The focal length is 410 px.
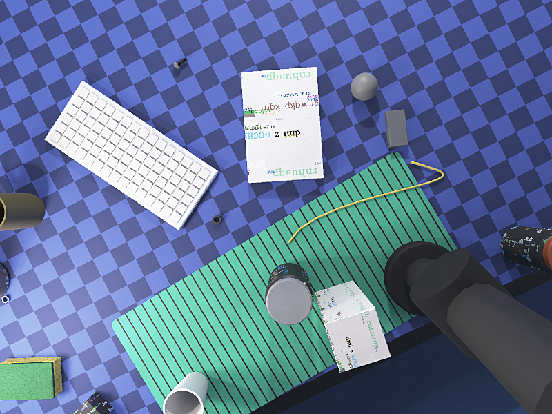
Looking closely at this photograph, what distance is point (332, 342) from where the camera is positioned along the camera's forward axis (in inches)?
21.86

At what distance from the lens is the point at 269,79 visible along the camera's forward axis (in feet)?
2.388

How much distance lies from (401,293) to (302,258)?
7.26 inches

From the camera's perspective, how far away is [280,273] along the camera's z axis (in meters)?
0.649

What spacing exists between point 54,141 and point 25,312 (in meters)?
0.329

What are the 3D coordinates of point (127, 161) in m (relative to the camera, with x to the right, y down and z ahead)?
(-0.270, -0.084, 0.742)

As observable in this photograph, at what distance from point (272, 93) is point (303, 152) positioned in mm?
118

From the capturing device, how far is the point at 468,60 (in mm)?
737

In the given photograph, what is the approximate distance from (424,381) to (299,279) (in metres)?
0.817

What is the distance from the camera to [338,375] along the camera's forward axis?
1.439 m

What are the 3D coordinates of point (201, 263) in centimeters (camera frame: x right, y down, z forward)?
(-13.8, 10.6, 75.7)

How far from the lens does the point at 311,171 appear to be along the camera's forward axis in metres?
0.728

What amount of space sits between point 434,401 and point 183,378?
0.723m

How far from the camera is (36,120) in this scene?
0.763 m

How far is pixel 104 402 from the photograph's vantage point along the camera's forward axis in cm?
75.9

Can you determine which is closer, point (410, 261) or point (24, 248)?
point (410, 261)

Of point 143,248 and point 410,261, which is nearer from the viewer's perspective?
point 410,261

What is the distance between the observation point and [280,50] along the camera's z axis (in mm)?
747

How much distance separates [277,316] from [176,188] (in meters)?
0.301

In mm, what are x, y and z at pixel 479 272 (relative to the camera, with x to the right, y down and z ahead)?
(256, 83, 510)
